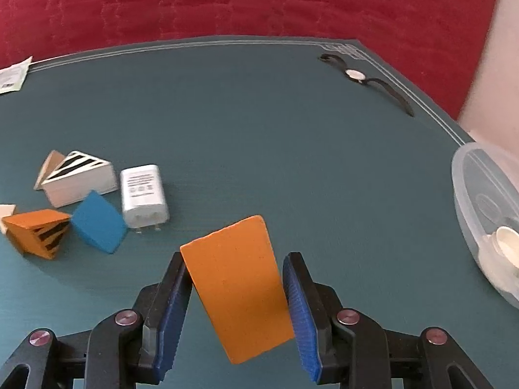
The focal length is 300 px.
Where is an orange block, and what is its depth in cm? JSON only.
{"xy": [231, 265], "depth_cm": 10.1}
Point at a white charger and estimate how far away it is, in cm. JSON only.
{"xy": [144, 207], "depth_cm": 19.8}
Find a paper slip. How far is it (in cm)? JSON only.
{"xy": [9, 79], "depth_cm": 36.0}
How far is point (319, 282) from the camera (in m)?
0.189
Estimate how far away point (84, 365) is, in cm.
6.1
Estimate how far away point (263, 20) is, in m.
0.497
